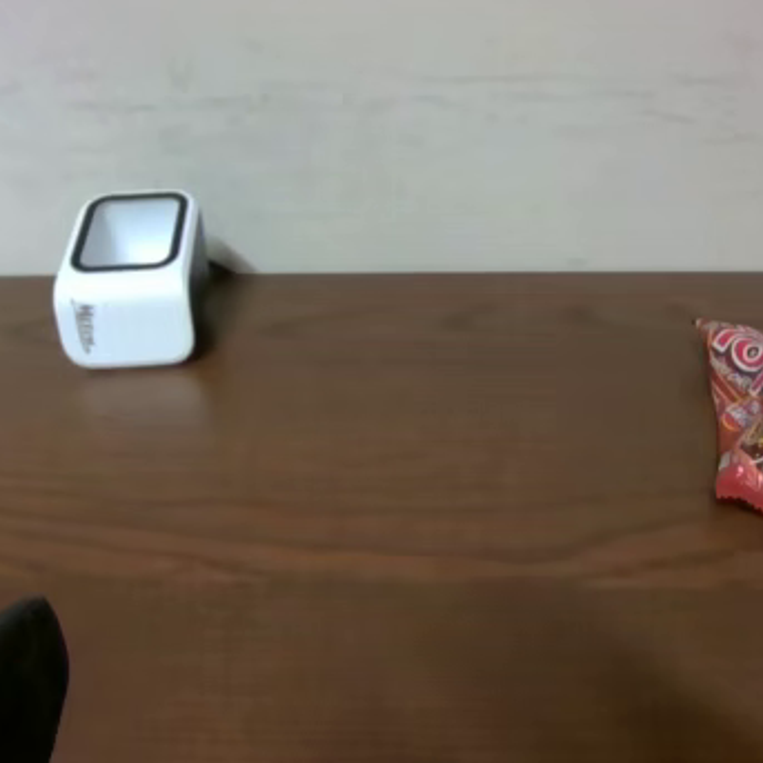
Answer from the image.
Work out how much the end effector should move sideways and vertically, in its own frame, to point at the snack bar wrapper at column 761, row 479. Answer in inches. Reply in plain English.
To line the gripper up with the snack bar wrapper at column 761, row 479 in its own frame, it should move 7 in right and 4 in down.
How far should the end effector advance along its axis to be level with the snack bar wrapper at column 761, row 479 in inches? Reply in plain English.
The forward offset of the snack bar wrapper at column 761, row 479 from the gripper's fingertips along the gripper's pointing direction is 9 in.
